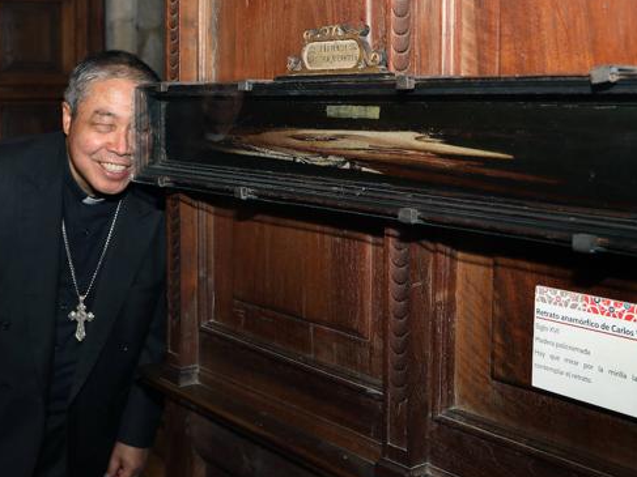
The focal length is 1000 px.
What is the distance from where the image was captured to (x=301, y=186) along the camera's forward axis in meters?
1.74

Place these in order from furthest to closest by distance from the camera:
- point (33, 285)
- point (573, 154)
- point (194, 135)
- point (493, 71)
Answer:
point (33, 285) → point (194, 135) → point (493, 71) → point (573, 154)

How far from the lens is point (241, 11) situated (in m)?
2.01

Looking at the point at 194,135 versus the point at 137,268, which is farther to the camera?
the point at 137,268

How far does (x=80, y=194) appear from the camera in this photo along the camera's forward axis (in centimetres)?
254

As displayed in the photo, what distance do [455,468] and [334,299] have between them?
0.40 m

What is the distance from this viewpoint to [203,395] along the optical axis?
217 centimetres

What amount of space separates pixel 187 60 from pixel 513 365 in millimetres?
986

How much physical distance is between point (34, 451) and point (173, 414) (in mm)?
418

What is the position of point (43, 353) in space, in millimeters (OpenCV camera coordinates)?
(-685, 287, 2457)

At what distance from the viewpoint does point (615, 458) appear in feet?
4.72

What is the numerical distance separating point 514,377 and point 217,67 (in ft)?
3.06

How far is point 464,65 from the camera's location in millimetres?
1568

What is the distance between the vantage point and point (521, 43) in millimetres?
1503

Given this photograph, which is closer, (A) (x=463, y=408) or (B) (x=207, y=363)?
(A) (x=463, y=408)

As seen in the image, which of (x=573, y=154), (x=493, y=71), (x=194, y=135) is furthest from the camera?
(x=194, y=135)

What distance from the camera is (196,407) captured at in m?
2.15

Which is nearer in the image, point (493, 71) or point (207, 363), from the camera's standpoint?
point (493, 71)

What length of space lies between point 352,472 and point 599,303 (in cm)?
57

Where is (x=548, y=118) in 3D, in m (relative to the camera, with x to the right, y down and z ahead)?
(0.30, -0.16, 1.33)

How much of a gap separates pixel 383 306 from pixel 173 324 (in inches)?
28.7

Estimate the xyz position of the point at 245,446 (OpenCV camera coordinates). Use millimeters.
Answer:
(-158, 450, 2146)

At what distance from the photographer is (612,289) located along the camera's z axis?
1.42 metres
